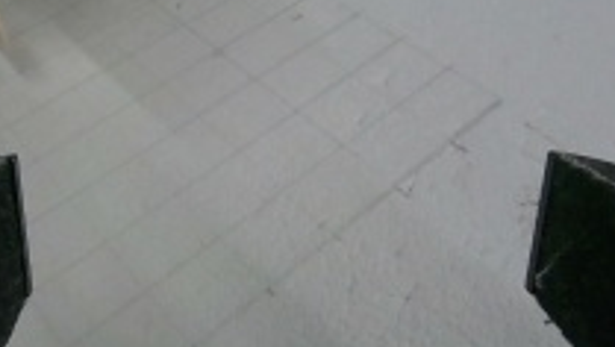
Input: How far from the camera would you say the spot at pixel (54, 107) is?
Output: It's roughly 0.197 metres from the lens.
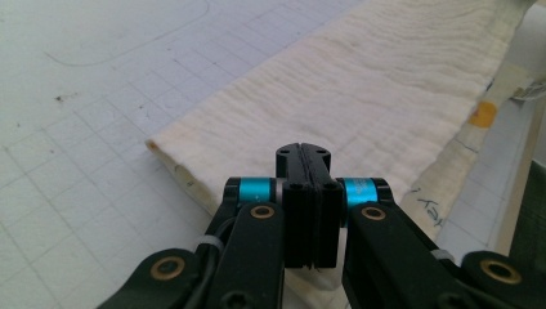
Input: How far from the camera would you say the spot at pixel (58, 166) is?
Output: It's roughly 0.153 metres from the lens.
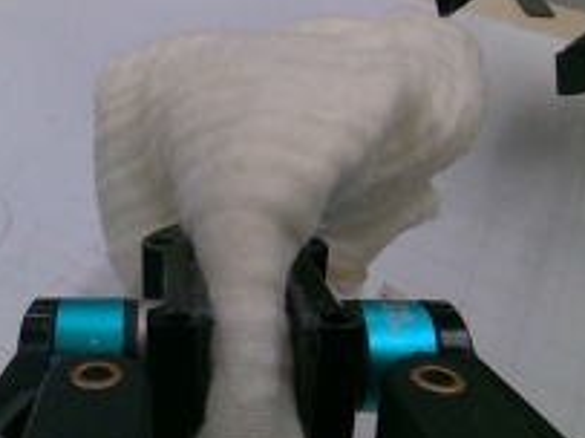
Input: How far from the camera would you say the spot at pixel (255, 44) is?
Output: It's roughly 0.122 metres from the lens.
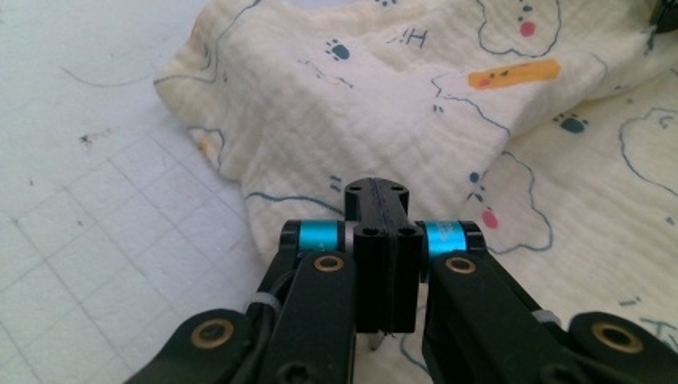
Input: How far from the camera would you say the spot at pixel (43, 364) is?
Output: It's roughly 0.110 metres from the lens.
